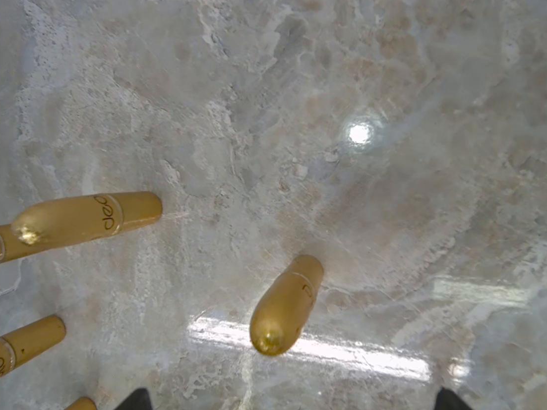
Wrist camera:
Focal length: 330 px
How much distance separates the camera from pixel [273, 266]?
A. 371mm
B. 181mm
B.
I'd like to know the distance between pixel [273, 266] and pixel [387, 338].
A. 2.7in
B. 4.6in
A.
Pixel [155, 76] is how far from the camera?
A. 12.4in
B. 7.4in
B.
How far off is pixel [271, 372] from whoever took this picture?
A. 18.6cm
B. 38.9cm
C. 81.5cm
A.
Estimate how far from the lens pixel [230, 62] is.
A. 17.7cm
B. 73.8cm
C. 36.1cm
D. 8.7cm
A.
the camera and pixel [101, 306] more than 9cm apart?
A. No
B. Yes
B.
